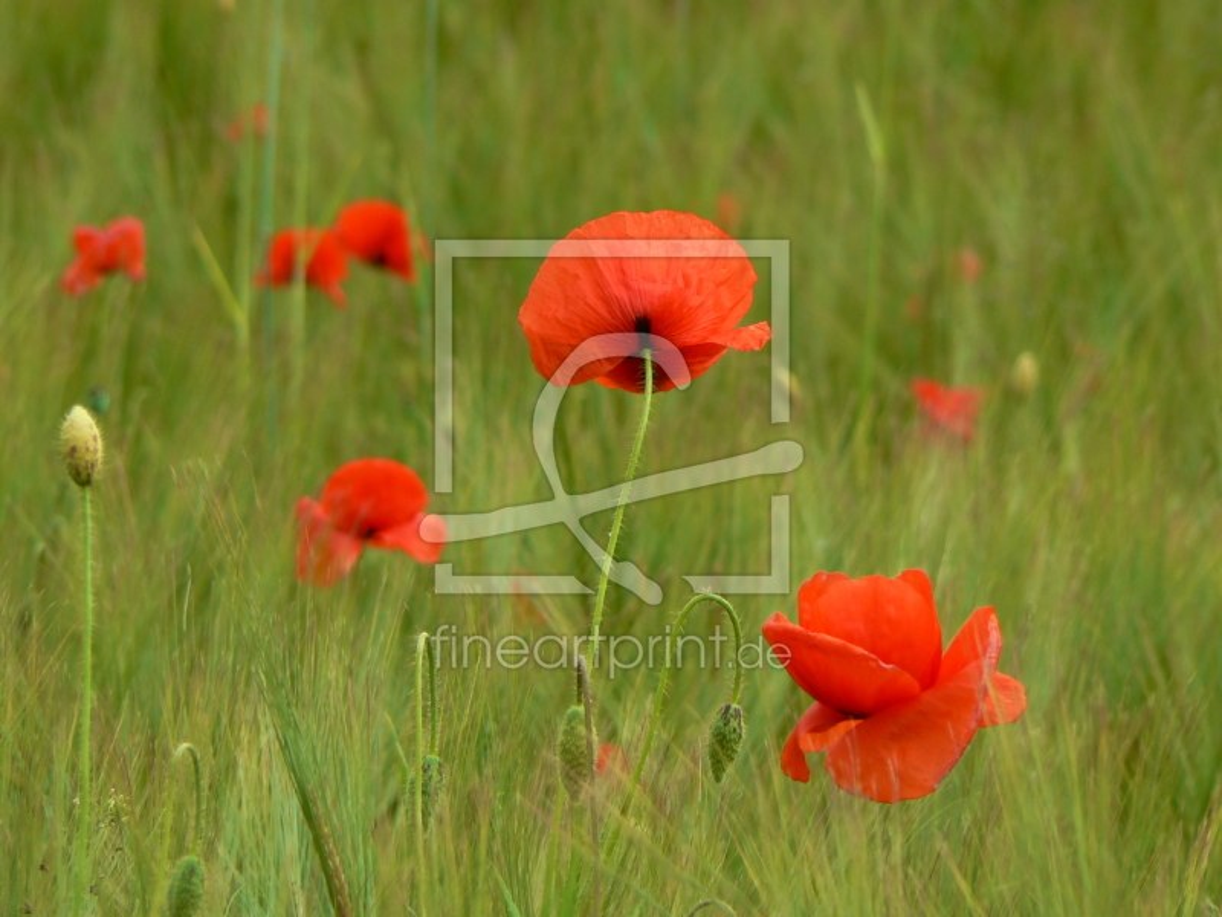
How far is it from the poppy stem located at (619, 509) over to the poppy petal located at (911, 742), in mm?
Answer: Around 93 millimetres.
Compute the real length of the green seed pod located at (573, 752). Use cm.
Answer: around 2.1 centimetres
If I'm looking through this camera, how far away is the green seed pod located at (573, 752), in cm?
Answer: Its depth is about 48.8 centimetres.
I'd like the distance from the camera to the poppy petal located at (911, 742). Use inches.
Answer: Around 20.9 inches.
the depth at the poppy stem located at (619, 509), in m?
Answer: I'd say 0.524 metres.
